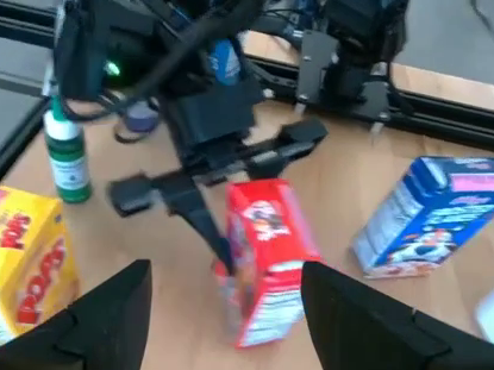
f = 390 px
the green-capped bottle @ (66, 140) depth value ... 13 inches.
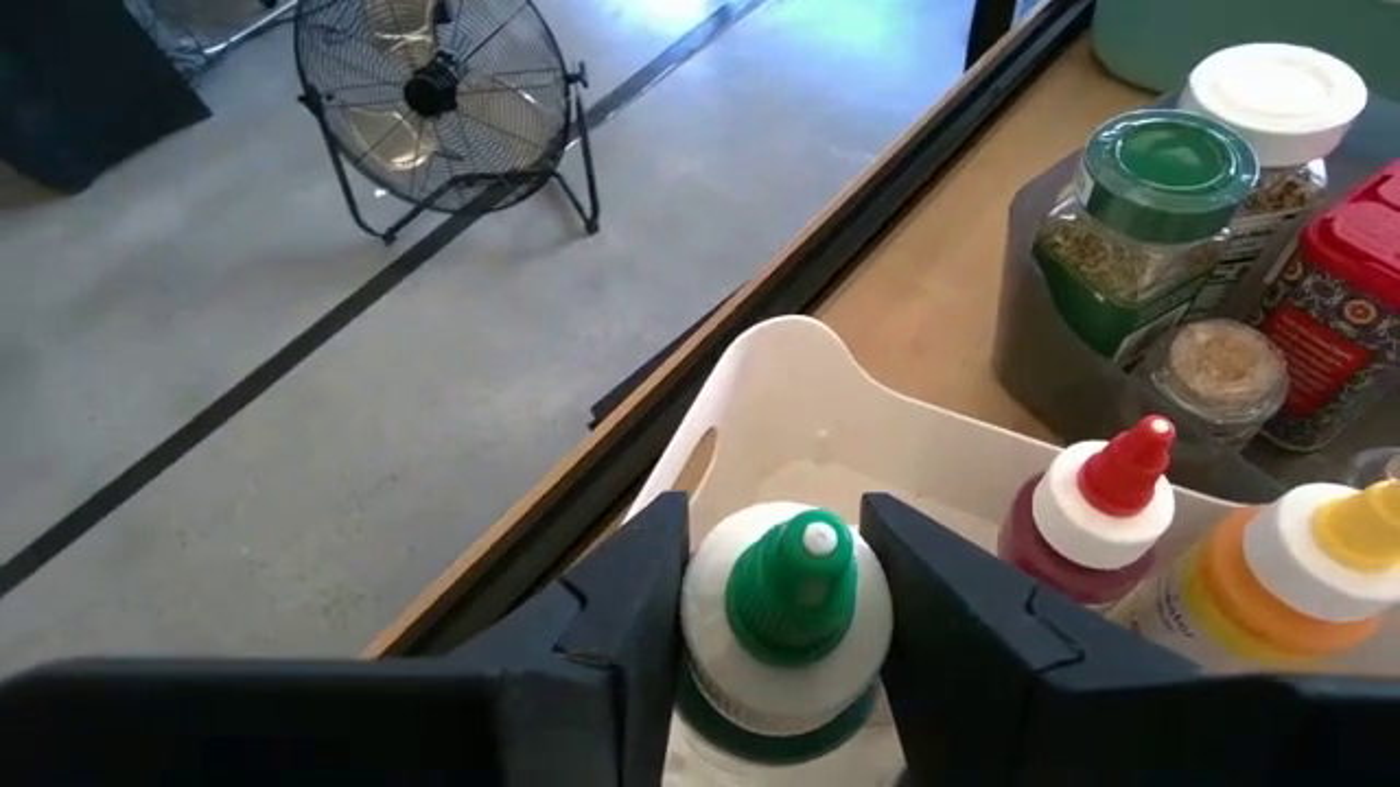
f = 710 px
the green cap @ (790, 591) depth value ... 3 inches.
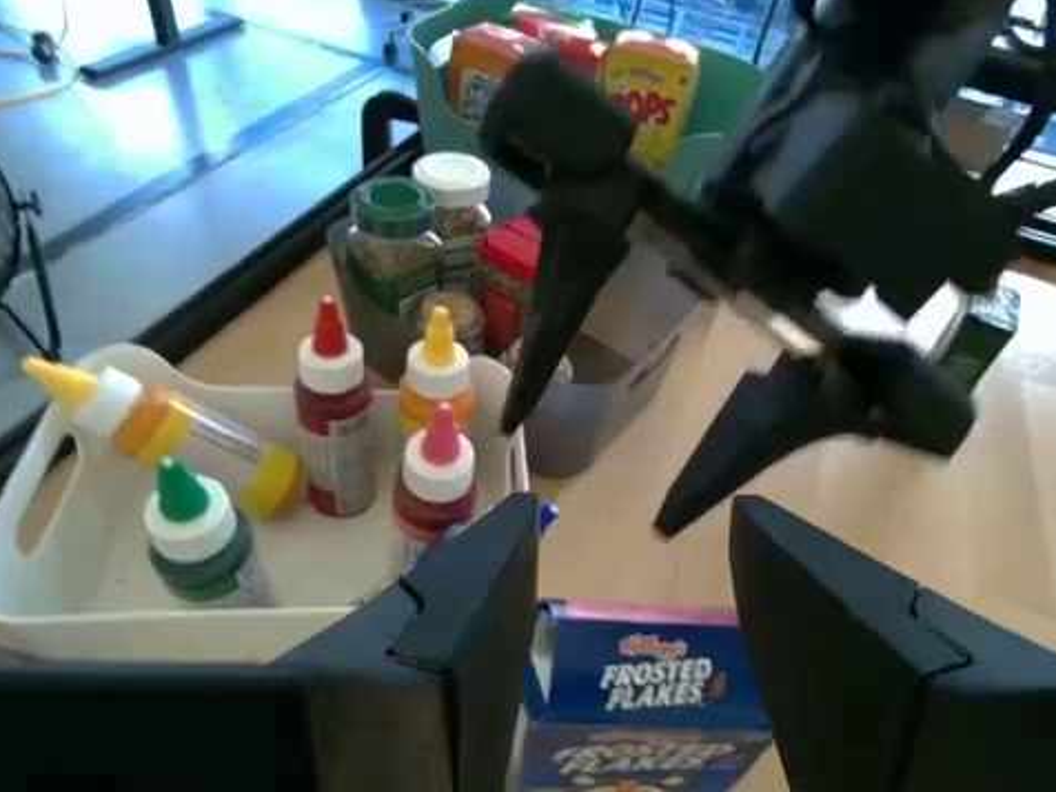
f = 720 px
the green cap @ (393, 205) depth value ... 15 inches.
